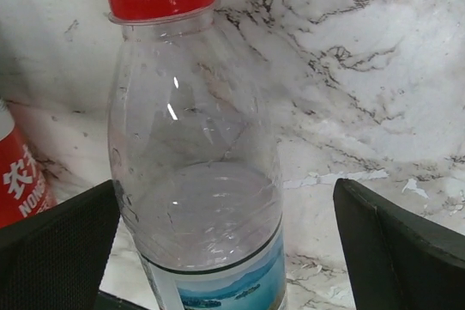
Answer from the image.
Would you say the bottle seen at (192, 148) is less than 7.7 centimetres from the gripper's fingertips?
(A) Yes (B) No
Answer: A
